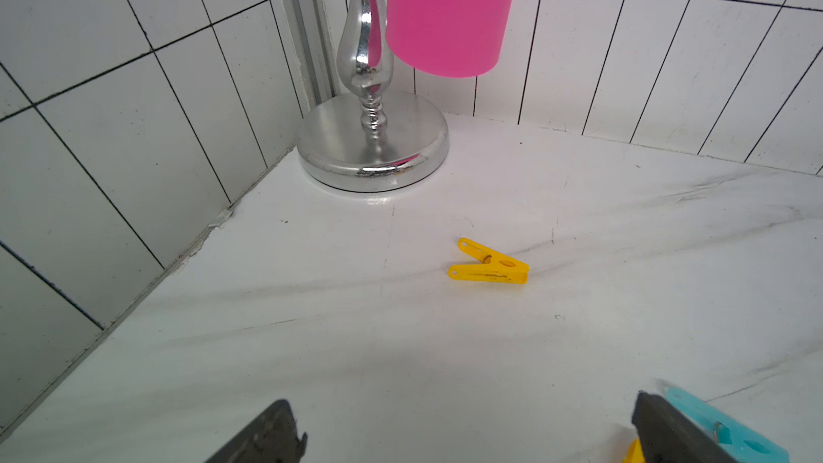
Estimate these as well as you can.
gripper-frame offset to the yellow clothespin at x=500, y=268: 0.032m to the right, then 0.052m down, then 0.137m forward
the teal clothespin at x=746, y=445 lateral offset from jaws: 0.149m to the right
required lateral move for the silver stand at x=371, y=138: Left
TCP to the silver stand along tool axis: 0.265m
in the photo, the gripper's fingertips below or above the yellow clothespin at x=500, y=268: Below
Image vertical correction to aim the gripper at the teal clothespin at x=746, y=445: Down
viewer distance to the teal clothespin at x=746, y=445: 0.176m
